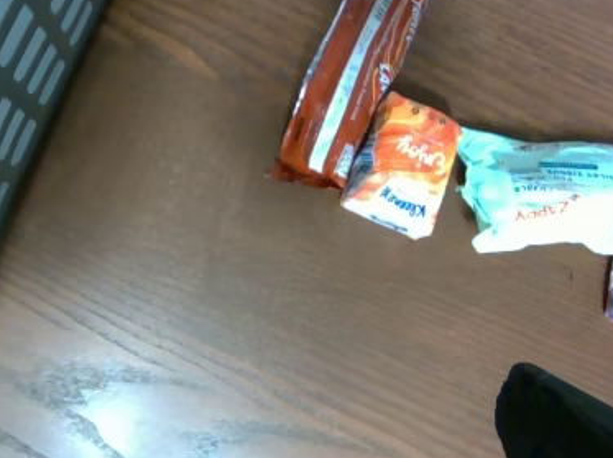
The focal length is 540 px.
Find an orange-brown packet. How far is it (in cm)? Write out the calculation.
Position in the image: (357, 63)
Edges: (324, 39), (395, 73)
Span in the image = sqrt((395 - 324)^2 + (73 - 39)^2) = 79 px
Actual span: about 4.7 cm
Depth = focal length * actual span / span in the image = 540 * 4.7 / 79 = 32.1 cm
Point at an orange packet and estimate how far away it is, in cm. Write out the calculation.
Position in the image: (405, 161)
Edges: (382, 223), (429, 107)
Span in the image = sqrt((429 - 382)^2 + (223 - 107)^2) = 125 px
Actual span: about 7.3 cm
Depth = focal length * actual span / span in the image = 540 * 7.3 / 125 = 31.5 cm
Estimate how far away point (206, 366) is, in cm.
32.7
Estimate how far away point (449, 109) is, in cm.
34.5
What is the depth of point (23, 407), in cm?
32.2
